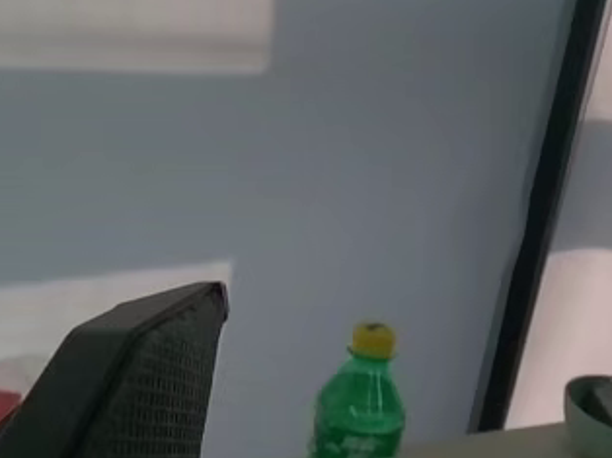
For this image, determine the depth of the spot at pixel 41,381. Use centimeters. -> 7.4
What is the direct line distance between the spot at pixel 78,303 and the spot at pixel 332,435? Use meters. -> 0.348
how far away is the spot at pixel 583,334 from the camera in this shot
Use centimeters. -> 101.9
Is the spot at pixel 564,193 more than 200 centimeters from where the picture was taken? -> no
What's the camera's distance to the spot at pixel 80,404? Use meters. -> 0.069
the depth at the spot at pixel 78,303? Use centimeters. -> 74.8
